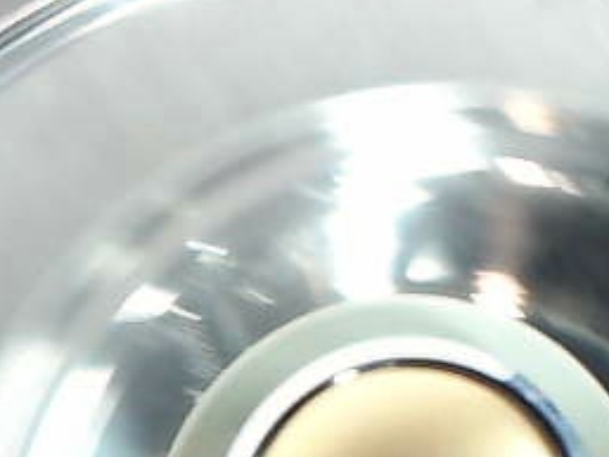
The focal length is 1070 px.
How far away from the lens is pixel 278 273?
0.605 ft

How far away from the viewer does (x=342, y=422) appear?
0.116 metres

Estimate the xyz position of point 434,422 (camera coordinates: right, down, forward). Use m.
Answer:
(0.014, 0.021, 0.115)

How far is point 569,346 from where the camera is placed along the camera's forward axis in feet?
0.587

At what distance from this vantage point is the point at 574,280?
18.1 centimetres

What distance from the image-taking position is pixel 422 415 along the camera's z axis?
11.6 centimetres

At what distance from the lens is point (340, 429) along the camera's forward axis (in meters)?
0.116

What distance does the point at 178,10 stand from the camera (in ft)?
0.622

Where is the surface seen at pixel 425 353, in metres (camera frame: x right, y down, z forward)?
(0.013, 0.014, 0.118)

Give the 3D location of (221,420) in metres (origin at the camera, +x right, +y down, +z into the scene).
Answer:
(-0.010, 0.024, 0.132)

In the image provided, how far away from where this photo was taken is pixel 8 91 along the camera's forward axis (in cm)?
18.4

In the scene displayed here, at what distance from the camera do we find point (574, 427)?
0.127 metres
